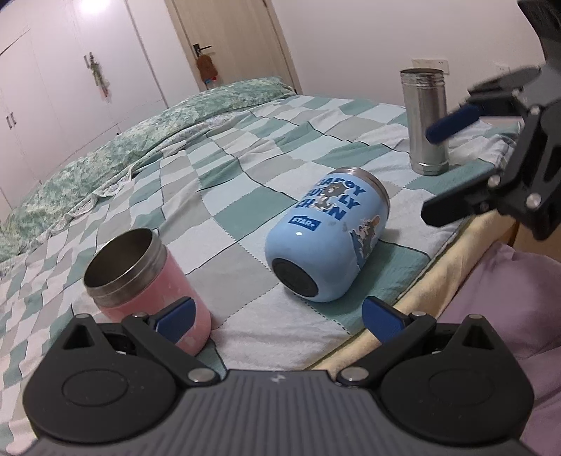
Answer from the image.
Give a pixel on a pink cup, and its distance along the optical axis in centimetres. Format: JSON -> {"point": [147, 290], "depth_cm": 16.8}
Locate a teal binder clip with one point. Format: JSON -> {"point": null}
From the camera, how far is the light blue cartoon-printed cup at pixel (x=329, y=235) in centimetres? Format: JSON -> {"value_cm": 18.9}
